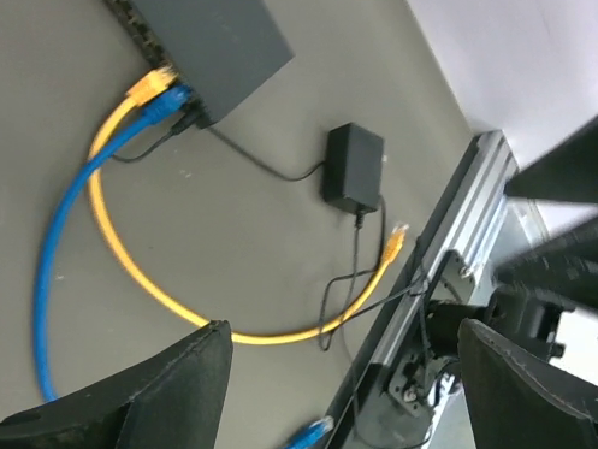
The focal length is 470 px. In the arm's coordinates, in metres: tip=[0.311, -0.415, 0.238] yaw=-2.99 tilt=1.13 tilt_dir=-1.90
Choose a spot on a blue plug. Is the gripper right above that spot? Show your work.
Blue plug: at (169, 104)
Where the gripper would land: (114, 316)
Error right in the picture ≈ 0.020 m
Error up in the picture ≈ 0.140 m
Picture right, in the arm's axes = (cos(yaw), sin(yaw)) = (cos(-2.99), sin(-2.99)) = (-0.989, -0.151)
Picture up, in the arm's axes = (-sin(yaw), cos(yaw)) = (0.151, -0.989)
Move = error right × picture right + error up × picture up = 0.020 × (-0.989, -0.151) + 0.140 × (0.151, -0.989) = (0.001, -0.141) m
Goal = tip + move = (0.311, -0.415) + (0.001, -0.141) = (0.312, -0.556) m
Distance to move = √(0.001² + (-0.141)²) = 0.141 m
Lined up (within 0.02 m)? 0.141 ≥ 0.02, so no
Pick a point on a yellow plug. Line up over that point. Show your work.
Yellow plug: at (146, 87)
Where the gripper would land: (114, 316)
Error right in the picture ≈ 0.006 m
Error up in the picture ≈ 0.148 m
Picture right, in the arm's axes = (cos(yaw), sin(yaw)) = (cos(-2.99), sin(-2.99)) = (-0.989, -0.151)
Picture up, in the arm's axes = (-sin(yaw), cos(yaw)) = (0.151, -0.989)
Move = error right × picture right + error up × picture up = 0.006 × (-0.989, -0.151) + 0.148 × (0.151, -0.989) = (0.016, -0.147) m
Goal = tip + move = (0.311, -0.415) + (0.016, -0.147) = (0.327, -0.562) m
Distance to move = √(0.016² + (-0.147)²) = 0.148 m
Lined up before the move (within 0.02 m)? 0.148 ≥ 0.02, so no
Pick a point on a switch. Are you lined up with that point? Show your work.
Switch: at (208, 36)
Where the gripper would land: (114, 316)
Error right in the picture ≈ 0.045 m
Error up in the picture ≈ 0.192 m
Picture right, in the arm's axes = (cos(yaw), sin(yaw)) = (cos(-2.99), sin(-2.99)) = (-0.989, -0.151)
Picture up, in the arm's axes = (-sin(yaw), cos(yaw)) = (0.151, -0.989)
Move = error right × picture right + error up × picture up = 0.045 × (-0.989, -0.151) + 0.192 × (0.151, -0.989) = (-0.016, -0.197) m
Goal = tip + move = (0.311, -0.415) + (-0.016, -0.197) = (0.295, -0.612) m
Distance to move = √((-0.016)² + (-0.197)²) = 0.198 m
Lined up (within 0.02 m)? 0.198 ≥ 0.02, so no
